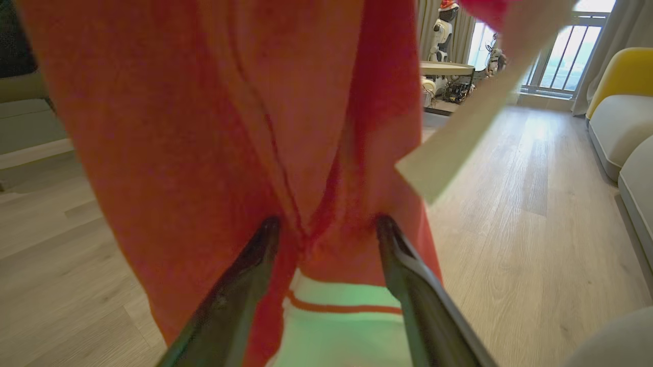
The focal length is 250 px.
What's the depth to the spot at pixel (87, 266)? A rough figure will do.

about 80 centimetres

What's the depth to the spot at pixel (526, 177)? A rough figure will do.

about 134 centimetres

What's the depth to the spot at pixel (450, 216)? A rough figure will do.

about 103 centimetres

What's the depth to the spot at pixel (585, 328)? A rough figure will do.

about 62 centimetres

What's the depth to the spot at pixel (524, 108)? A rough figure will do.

about 280 centimetres

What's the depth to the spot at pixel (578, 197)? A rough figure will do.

about 117 centimetres

